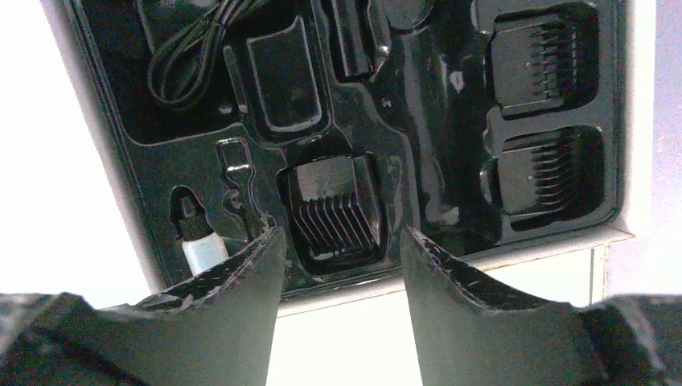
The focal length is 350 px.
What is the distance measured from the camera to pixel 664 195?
0.247 m

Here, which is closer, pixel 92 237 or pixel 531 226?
pixel 531 226

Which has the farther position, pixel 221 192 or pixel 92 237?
pixel 92 237

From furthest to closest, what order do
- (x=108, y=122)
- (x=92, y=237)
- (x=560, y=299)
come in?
(x=560, y=299), (x=92, y=237), (x=108, y=122)

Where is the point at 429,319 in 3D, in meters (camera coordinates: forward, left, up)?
(0.095, -0.024, -0.035)

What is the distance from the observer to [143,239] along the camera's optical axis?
0.571 feet

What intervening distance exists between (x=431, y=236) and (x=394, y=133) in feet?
0.226

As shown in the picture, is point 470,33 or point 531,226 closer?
point 470,33

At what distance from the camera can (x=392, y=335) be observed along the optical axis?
263 mm

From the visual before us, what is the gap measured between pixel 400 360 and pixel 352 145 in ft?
0.602

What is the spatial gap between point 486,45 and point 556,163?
7.5 centimetres

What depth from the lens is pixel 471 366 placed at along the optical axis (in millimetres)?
66

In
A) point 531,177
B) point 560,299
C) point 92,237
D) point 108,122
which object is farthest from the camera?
point 560,299

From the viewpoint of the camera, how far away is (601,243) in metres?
0.191

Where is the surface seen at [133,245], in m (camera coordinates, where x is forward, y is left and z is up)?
(0.171, 0.104, -0.025)

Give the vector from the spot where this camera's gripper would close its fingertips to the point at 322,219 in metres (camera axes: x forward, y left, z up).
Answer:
(0.038, 0.011, 0.003)

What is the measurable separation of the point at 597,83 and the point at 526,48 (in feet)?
0.134

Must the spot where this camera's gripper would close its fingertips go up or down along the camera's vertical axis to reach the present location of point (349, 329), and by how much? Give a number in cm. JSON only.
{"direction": "down", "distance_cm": 8.4}

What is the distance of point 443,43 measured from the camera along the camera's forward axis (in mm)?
186

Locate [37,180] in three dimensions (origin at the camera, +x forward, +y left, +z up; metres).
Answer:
(0.217, 0.194, 0.009)

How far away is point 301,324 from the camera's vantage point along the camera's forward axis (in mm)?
255

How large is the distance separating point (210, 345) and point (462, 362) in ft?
0.163

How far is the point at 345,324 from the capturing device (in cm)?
25.8

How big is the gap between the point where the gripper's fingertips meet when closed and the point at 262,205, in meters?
0.053

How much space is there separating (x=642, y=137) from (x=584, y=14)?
7.0 cm

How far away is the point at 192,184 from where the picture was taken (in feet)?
0.566

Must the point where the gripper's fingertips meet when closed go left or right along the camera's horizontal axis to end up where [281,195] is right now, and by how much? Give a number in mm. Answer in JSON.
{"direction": "left", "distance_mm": 32}
